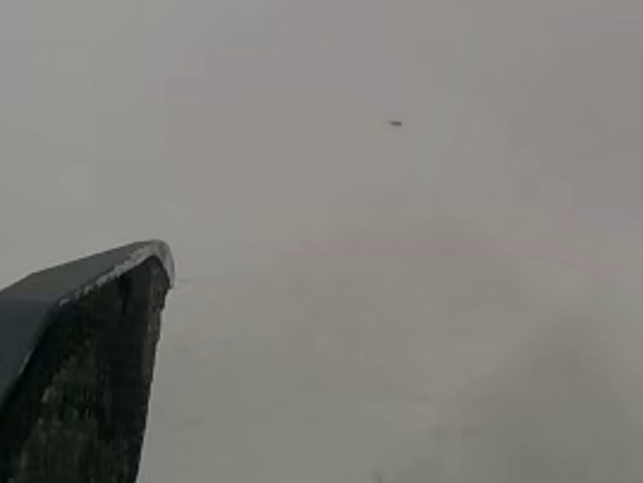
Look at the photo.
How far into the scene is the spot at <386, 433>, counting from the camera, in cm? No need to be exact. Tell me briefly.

The spot at <386, 433> appears at a camera distance of 14 cm.

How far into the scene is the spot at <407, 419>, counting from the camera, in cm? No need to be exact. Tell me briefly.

The spot at <407, 419> appears at a camera distance of 14 cm.

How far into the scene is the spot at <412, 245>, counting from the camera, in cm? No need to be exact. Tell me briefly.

The spot at <412, 245> appears at a camera distance of 17 cm.

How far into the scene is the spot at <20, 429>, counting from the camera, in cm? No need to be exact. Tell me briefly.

The spot at <20, 429> appears at a camera distance of 7 cm.

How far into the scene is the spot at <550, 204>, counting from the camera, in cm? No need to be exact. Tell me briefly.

The spot at <550, 204> appears at a camera distance of 18 cm.

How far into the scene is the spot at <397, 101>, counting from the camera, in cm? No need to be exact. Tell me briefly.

The spot at <397, 101> appears at a camera distance of 20 cm.

